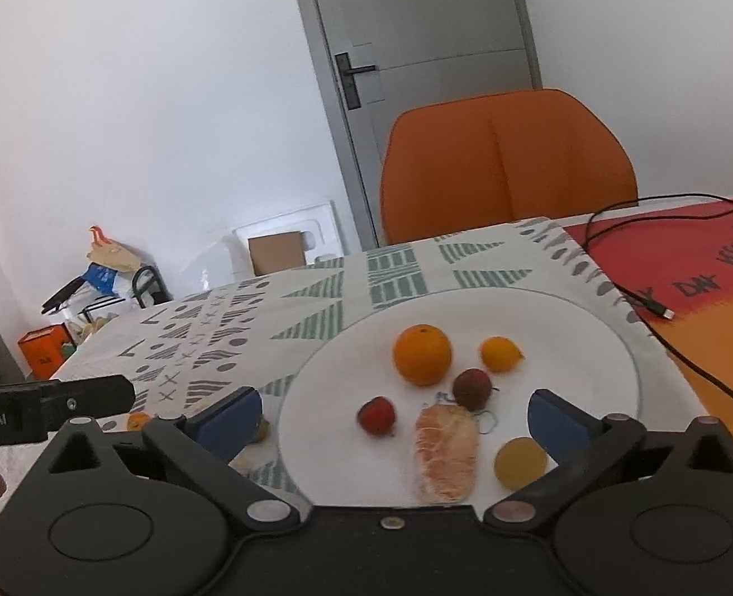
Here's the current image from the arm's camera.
What's the camera's distance to the spot at pixel (603, 432)?
Approximately 81 mm.

What's the camera's distance to the spot at pixel (208, 150)?
Approximately 1636 mm.

What's the camera's distance to the spot at pixel (321, 161)?
Approximately 1655 mm.

What's the camera's distance to the spot at pixel (637, 17)?
Approximately 692 mm.

What's the camera's distance to the spot at pixel (604, 206)?
Approximately 652 mm.

What's the camera's distance to the spot at pixel (490, 391)?
Approximately 240 mm.

Less than 800 mm between the lens and the spot at pixel (183, 135)? Write 1 for yes and 0 for no.
0

In the actual world, the spot at pixel (637, 17) is how far from the spot at pixel (603, 432)?
Approximately 1126 mm.

